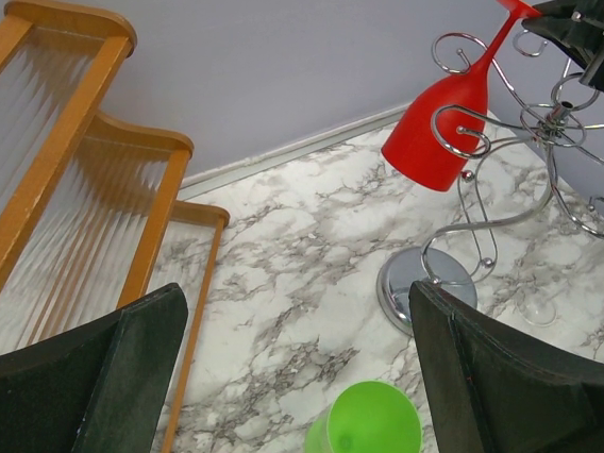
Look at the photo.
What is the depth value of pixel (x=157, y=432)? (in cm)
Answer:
45.9 centimeters
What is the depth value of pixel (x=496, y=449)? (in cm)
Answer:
7.8 centimeters
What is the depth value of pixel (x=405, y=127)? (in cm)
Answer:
39.9 centimeters
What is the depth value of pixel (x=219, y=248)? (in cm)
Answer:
61.0 centimeters
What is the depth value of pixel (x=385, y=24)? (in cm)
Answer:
65.2 centimeters
